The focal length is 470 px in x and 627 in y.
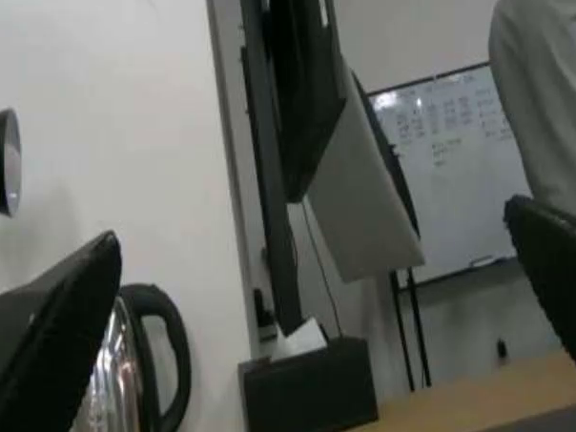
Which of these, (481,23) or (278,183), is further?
(481,23)

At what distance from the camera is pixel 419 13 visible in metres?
3.311

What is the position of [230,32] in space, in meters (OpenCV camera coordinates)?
(-0.411, -0.982, 3.257)

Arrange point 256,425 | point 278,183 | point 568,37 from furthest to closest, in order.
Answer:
point 568,37 > point 278,183 > point 256,425

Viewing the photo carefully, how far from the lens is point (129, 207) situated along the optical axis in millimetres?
801

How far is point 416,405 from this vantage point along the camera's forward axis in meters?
0.761

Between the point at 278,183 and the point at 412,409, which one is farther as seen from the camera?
the point at 278,183

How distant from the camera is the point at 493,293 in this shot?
10.318 ft

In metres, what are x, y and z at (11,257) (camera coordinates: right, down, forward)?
(-0.471, 0.054, 0.771)

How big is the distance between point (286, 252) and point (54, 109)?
0.487 meters

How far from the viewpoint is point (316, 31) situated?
2.745 feet

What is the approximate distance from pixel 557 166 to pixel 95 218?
1092 millimetres

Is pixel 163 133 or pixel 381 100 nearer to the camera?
pixel 163 133

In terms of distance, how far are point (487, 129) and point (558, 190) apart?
1.823 meters

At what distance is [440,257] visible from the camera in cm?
282.2

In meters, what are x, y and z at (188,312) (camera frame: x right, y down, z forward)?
(-0.171, 0.124, 0.796)

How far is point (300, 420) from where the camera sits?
0.684 meters

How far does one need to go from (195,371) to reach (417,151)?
2.319 metres

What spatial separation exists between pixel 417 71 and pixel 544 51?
84.48 inches

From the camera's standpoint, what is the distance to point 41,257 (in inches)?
30.62

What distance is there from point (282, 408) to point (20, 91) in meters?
0.615

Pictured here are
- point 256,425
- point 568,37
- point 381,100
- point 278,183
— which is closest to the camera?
point 256,425

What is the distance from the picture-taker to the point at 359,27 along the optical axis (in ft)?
10.821
